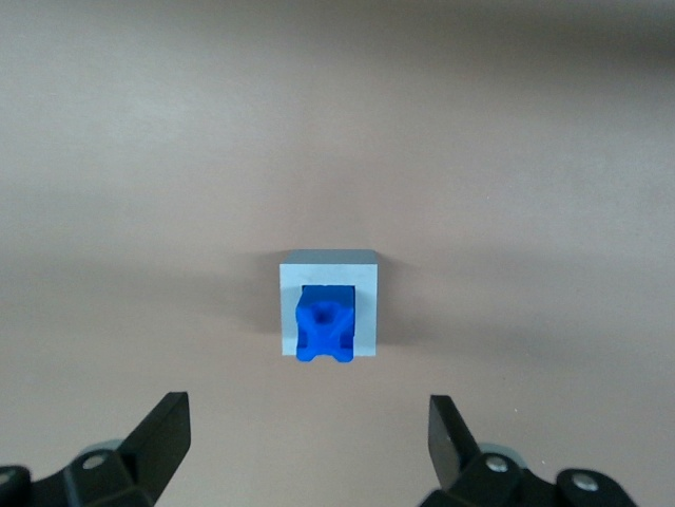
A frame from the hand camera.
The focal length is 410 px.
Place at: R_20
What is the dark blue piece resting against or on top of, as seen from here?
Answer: The dark blue piece appears on top of the pale blue-gray block.
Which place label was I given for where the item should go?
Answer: The item should go at R_20.
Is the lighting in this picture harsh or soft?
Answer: The lighting is fairly soft, with blurry shadows and a darker area near the top.
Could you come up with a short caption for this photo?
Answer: Two black gripper fingers approach a small stack of blue pieces on a plain beige surface.
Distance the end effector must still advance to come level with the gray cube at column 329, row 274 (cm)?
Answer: 22.4 centimetres
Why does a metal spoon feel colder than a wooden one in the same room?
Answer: Metal conducts heat away from your hand faster than wood does, so it feels colder.
